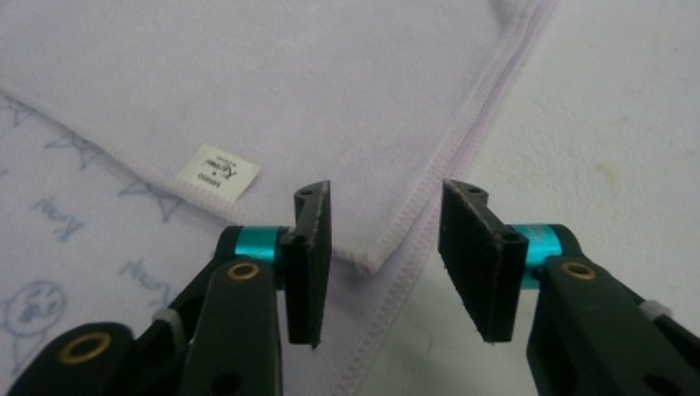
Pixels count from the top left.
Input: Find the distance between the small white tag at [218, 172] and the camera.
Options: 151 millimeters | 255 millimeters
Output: 151 millimeters
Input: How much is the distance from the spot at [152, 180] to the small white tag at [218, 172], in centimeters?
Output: 2.8 centimeters
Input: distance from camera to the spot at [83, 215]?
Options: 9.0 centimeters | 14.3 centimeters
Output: 14.3 centimeters
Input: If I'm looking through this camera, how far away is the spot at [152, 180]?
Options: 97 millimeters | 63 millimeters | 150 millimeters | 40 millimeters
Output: 150 millimeters
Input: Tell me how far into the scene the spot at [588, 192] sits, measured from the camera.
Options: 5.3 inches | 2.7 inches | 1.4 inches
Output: 5.3 inches
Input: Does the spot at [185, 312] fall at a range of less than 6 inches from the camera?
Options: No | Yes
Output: Yes
